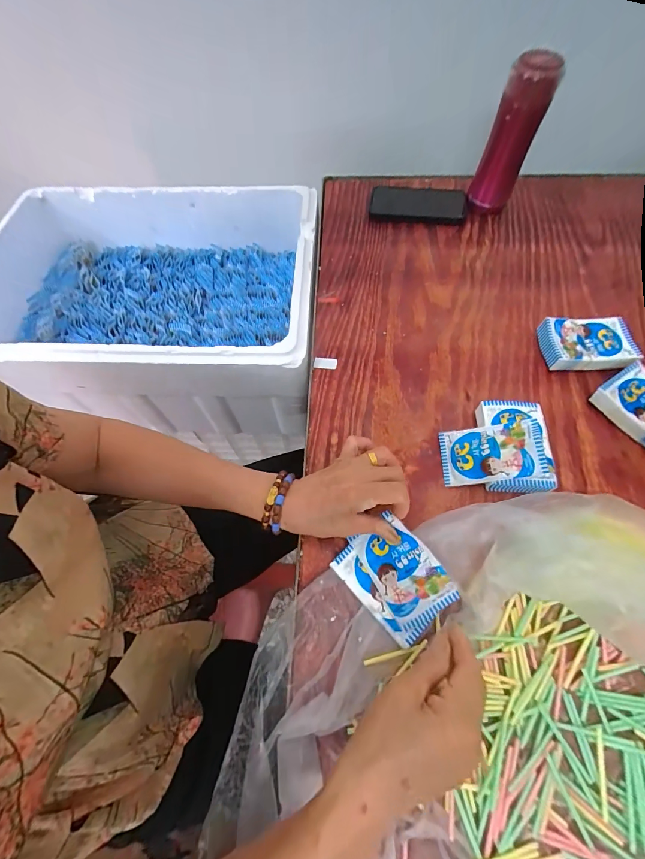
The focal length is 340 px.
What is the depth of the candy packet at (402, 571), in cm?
33.8
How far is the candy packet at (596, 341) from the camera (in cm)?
45.3
